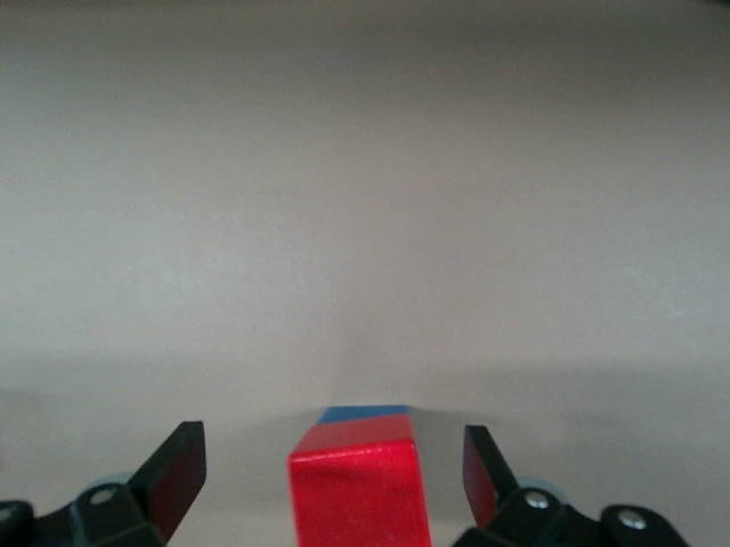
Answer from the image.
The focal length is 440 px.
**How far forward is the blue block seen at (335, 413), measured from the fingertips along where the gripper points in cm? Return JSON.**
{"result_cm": 8}

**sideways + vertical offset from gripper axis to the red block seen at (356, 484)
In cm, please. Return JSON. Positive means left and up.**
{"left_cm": -1, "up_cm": -2}

